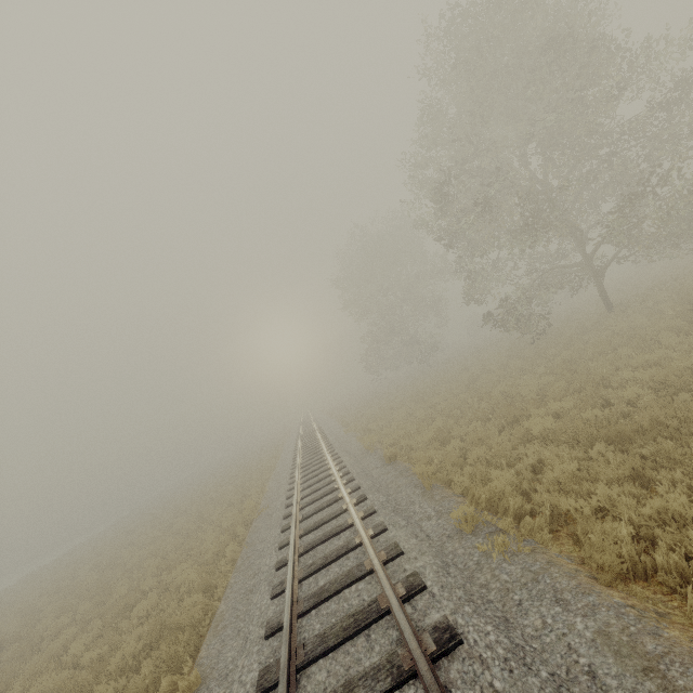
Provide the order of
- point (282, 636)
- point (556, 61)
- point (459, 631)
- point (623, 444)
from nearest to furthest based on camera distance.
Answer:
point (459, 631)
point (282, 636)
point (623, 444)
point (556, 61)

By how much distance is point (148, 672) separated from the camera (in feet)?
21.9

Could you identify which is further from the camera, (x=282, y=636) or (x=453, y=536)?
(x=453, y=536)

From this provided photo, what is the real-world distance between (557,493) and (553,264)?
21.5 m

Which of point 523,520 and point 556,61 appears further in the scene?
point 556,61

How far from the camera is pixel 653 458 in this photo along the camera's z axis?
5.63 m

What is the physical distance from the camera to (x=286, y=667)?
4.21 meters

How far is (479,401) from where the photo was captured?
1458 centimetres

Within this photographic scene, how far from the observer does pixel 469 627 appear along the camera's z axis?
3.81 metres

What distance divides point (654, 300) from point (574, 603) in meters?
18.8

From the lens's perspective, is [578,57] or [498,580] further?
[578,57]

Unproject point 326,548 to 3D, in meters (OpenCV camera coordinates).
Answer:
(-0.43, 4.29, 7.37)

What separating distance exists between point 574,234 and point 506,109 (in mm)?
7574

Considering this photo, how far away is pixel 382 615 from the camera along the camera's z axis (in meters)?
4.58

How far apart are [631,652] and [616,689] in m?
0.37

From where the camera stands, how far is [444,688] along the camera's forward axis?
330cm

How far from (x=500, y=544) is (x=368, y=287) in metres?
32.3

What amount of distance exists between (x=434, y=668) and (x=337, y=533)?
174 inches

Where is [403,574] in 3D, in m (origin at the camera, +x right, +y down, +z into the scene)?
(0.86, 3.47, 5.27)

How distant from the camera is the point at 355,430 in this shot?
22109 millimetres

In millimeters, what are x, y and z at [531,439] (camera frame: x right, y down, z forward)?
(4754, 2384, 8922)

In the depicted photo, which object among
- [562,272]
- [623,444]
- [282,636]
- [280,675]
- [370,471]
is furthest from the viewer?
[562,272]
